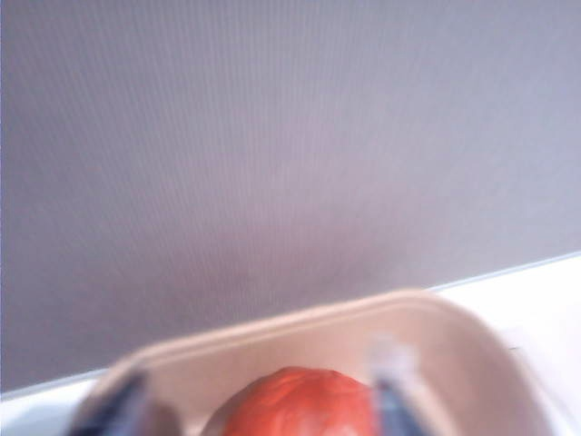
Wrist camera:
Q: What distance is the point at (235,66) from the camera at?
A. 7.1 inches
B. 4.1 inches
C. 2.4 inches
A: B
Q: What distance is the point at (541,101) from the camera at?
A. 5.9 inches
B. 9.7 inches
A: A
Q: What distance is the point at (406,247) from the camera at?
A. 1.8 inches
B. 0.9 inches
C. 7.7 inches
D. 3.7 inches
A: C
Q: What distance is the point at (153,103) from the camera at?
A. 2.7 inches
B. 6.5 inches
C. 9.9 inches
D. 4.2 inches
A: D
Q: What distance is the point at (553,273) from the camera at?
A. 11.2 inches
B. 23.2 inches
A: A
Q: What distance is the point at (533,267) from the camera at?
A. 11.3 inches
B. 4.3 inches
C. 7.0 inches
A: A
